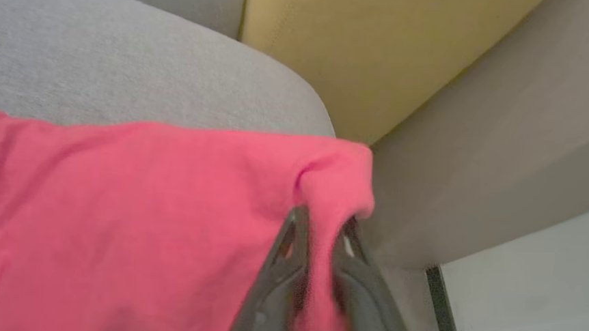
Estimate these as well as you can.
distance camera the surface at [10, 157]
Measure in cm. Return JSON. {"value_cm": 17.7}
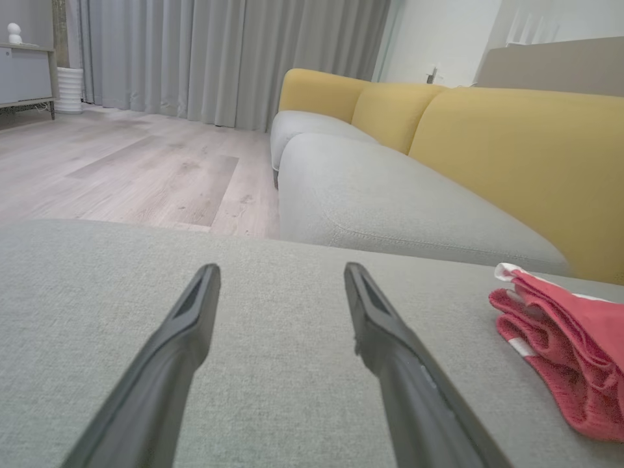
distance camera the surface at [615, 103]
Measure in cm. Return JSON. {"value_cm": 77.6}
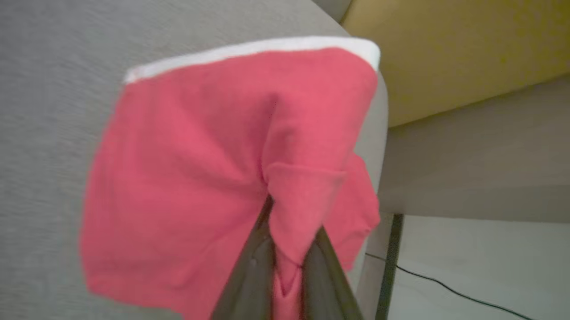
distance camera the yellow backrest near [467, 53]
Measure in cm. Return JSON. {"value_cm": 34.0}
